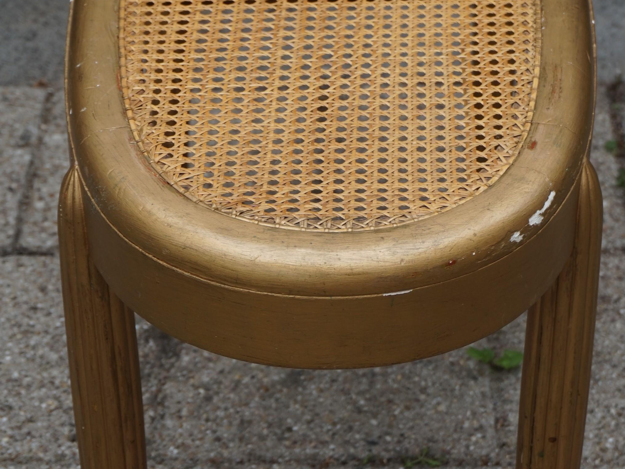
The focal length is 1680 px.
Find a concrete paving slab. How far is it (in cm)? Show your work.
Pixel: (323, 410)
Edges: (162, 410), (490, 410)
Apparent span = 490 − 162 = 328 px
True span ≈ 30.1 cm
Distance from the camera = focal length × true span / apparent span = 1680 × 30.1 / 328 = 154.2 cm
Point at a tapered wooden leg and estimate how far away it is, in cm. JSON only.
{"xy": [110, 447], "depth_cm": 120.7}
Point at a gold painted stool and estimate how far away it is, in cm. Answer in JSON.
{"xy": [329, 95], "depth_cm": 114.0}
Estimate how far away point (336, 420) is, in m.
1.532
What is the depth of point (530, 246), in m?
1.074
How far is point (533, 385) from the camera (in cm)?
120.2
